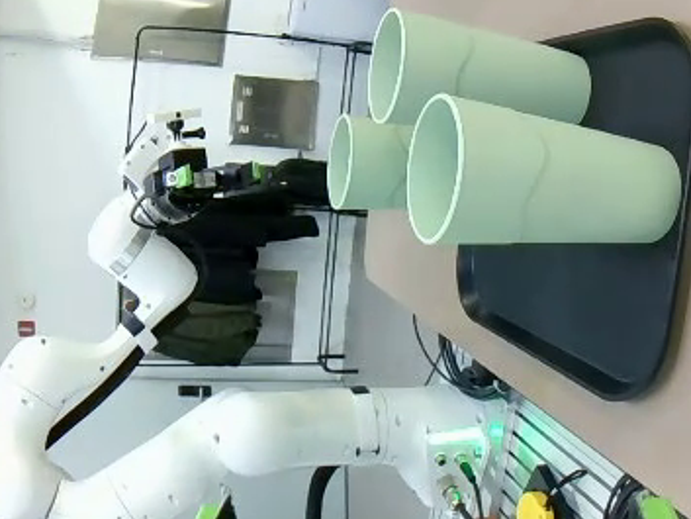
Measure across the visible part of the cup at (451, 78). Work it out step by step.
True size ≈ 17.3 cm
Endpoints: (369, 61), (586, 107)
Size in the image = sqrt((586 - 369)^2 + (107 - 61)^2) = 222 px
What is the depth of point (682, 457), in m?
0.42
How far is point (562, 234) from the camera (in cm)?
41.5
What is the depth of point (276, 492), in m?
4.48
